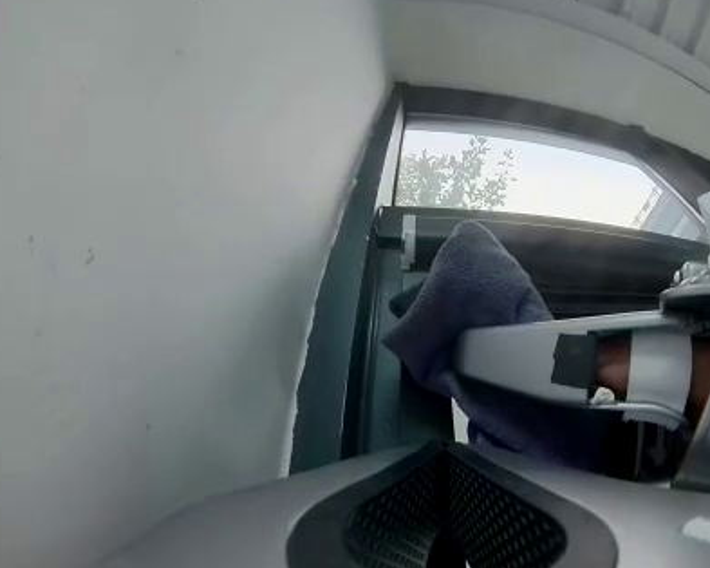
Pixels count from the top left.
Operator: Which object lies further away from the lens, the point at [235, 366] or the point at [382, 543]?
Robot: The point at [235, 366]
Operator: Calculate the distance from the blue cloth at [468, 304] to the point at [364, 449].
Robot: 10.5 centimetres
Operator: Which of the point at [336, 427] and the point at [327, 187] is the camera farther from?
Robot: The point at [327, 187]
Operator: I'd like the distance from the camera to the blue cloth at [468, 304].
Robot: 12.7 centimetres
Operator: Distance of the point at [364, 449] from the lens?
Robot: 14.7 centimetres
Operator: Tell me which of the point at [309, 136] and the point at [541, 156] sits nearer to the lens.
Robot: The point at [309, 136]
